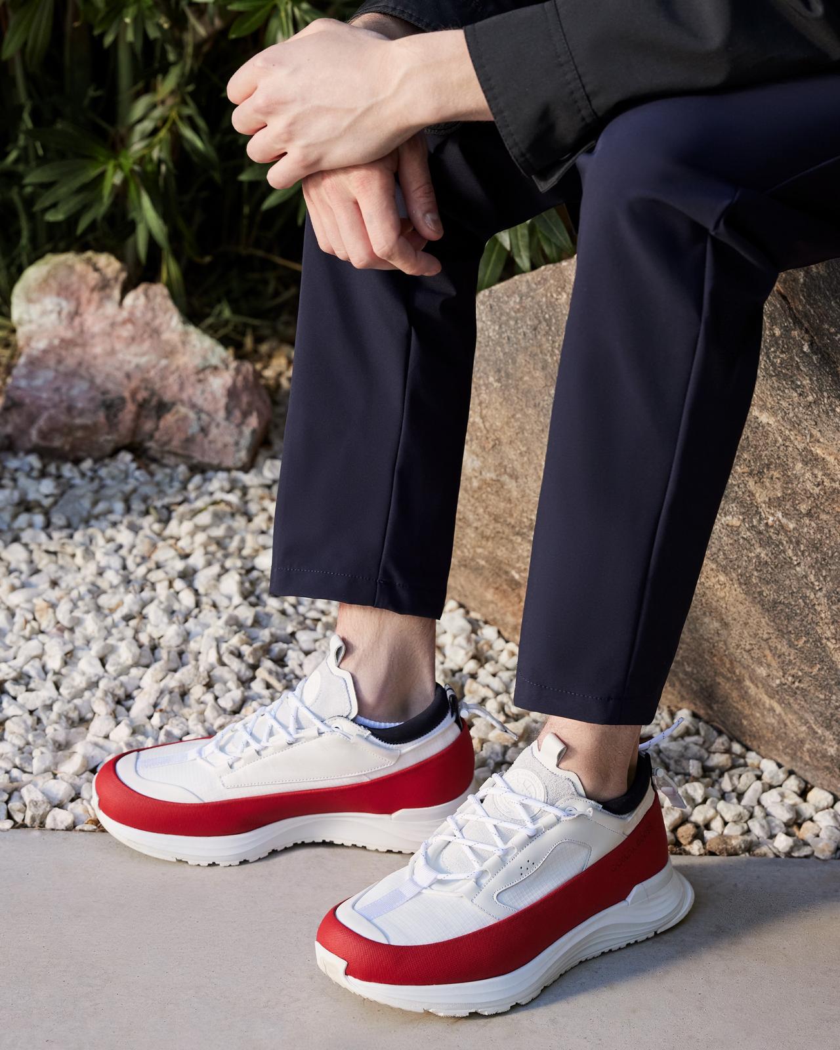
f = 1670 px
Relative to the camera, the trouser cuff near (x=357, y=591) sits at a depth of 125.8 cm.
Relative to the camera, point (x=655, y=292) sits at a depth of 103.5 cm.
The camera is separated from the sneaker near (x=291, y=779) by 126.7 cm.
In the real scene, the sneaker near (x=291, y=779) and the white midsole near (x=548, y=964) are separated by 25.1 cm, point to point.
